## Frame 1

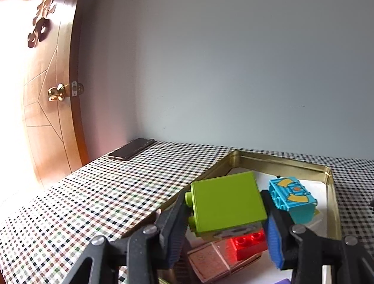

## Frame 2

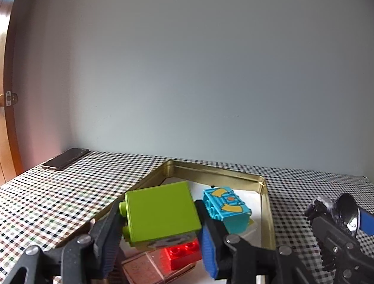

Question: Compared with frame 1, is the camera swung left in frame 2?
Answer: no

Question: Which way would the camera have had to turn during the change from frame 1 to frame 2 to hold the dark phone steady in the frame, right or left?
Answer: left

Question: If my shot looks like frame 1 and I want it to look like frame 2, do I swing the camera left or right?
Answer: right

